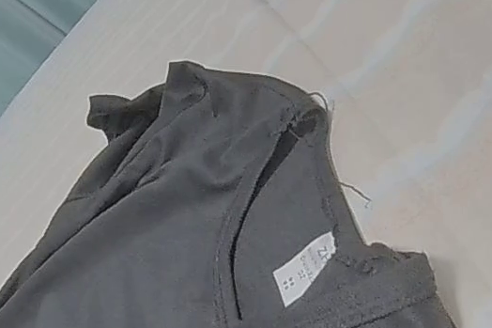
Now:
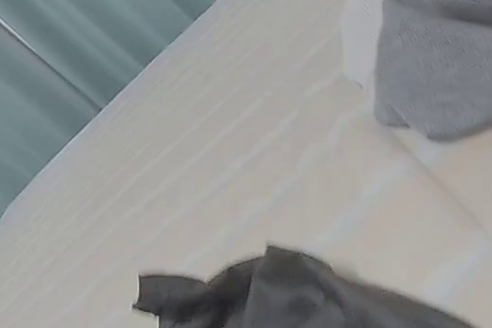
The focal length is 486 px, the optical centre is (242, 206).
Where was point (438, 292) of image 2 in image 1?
[265, 70]
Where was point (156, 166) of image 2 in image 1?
[110, 58]
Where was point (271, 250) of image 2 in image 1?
[172, 68]
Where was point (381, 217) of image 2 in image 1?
[243, 42]
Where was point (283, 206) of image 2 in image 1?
[191, 54]
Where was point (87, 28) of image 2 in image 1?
out of view
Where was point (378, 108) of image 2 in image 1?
out of view
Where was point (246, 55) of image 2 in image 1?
out of view
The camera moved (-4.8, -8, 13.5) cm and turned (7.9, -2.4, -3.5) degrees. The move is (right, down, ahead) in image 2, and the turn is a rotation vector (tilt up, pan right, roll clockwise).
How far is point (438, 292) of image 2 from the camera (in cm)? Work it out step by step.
Same point in image 1: (265, 70)
Lens distortion: too large to triangulate
Estimated depth: about 19.1 cm
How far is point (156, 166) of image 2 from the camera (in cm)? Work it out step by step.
Same point in image 1: (110, 58)
Lens distortion: too large to triangulate
Estimated depth: about 55.6 cm
